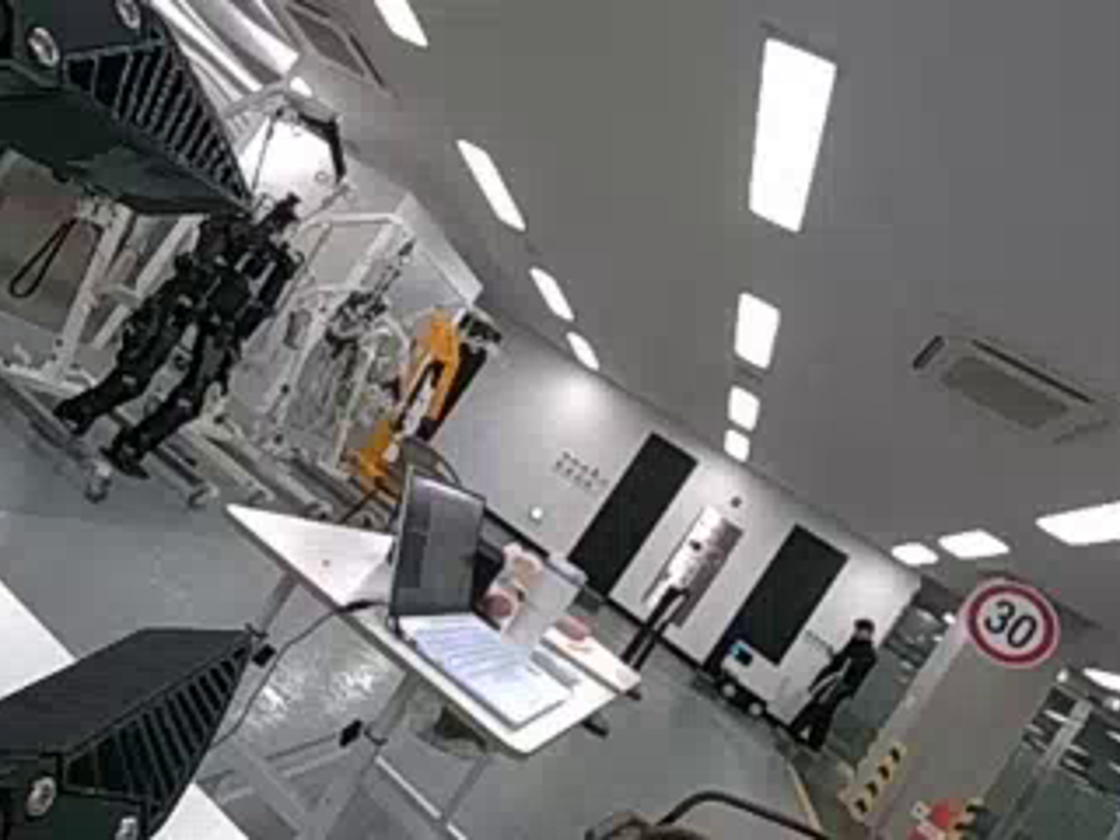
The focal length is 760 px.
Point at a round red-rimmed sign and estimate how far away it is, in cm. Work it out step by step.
Pixel: (1013, 614)
Opposite edges: (967, 624), (1058, 624)
Span in pixels = 1058 − 967 = 91 px
True span ≈ 49.0 cm
Distance = focal length × true span ÷ span in pixels = 760 × 49.0 ÷ 91 = 409.2 cm
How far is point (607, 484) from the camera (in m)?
8.341
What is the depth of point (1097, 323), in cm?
300.9
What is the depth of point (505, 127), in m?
4.761
